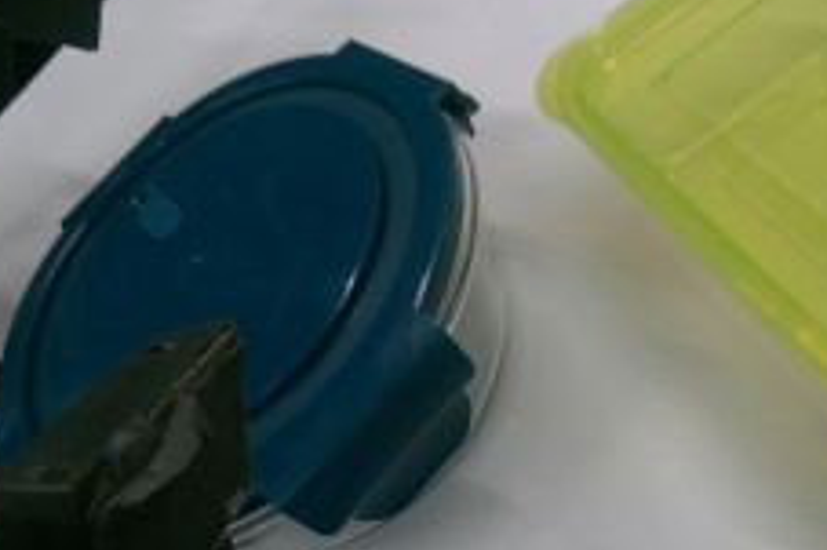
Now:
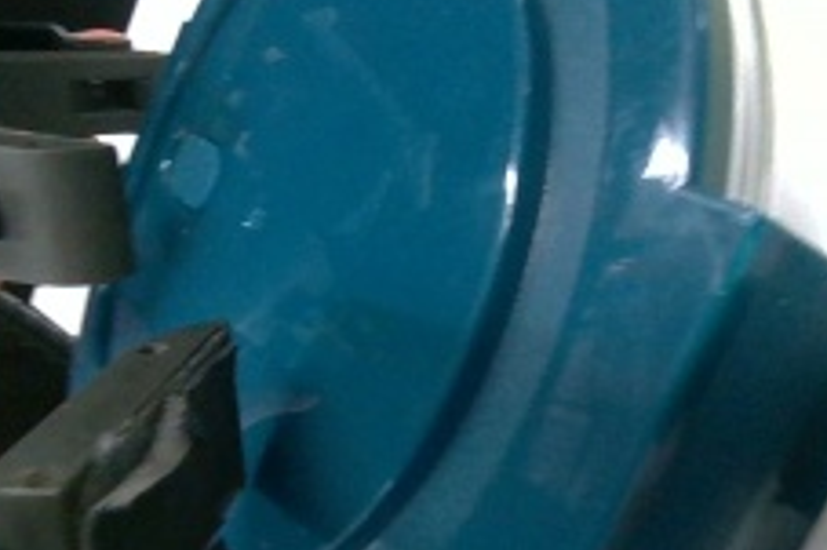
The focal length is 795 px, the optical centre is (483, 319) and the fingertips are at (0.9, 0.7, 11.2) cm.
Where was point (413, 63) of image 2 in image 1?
[311, 211]
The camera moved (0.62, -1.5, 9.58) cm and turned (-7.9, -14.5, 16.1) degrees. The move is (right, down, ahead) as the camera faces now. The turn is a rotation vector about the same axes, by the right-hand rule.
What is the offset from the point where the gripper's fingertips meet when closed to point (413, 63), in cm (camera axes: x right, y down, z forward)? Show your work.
Same point in image 1: (311, 211)
Lens distortion: small
With the camera's turn undone = (311, 211) rotated by (7.9, 14.5, -16.1) degrees = (472, 126)
Shift in y = 126 - 63 = 63 px
Pixels from centre = 126 - 319 = -193 px
Depth = (focal length * move down - pixels from centre * move ahead) / shift = (795 * (-1.5) - (-193) * 9.58) / 63 = (-1192.5 - (-1848.94)) / 63 = 656.44 / 63 = 10.4 cm
Right of the camera = (x - centre x) * depth / focal length = (413 - 483) * 10.4 / 795 = -0.9 cm
Down from the camera = (y - centre y) * depth / focal length = (63 - 319) * 10.4 / 795 = -3.3 cm
From the fingertips = (right, down, depth) - fingertips = (-0.9, -3.3, 10.4) - (0.9, 0.7, 11.2) = (-1.8, -4.0, -0.8) cm
Between the fingers? no
